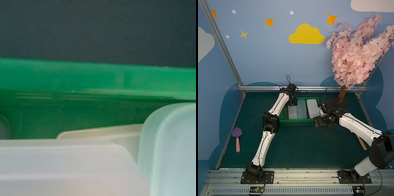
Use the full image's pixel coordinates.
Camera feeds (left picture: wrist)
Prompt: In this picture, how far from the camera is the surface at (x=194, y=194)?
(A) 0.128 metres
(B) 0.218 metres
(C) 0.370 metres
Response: (A)

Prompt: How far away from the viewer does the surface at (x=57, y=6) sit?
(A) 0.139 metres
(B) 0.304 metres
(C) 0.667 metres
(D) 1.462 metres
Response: (A)

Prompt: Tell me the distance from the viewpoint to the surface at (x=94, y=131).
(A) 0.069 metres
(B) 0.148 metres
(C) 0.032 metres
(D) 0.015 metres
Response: (B)

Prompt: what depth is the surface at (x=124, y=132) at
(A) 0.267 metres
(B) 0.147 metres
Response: (B)

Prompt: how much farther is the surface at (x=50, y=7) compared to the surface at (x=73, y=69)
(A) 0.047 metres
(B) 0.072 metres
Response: (A)

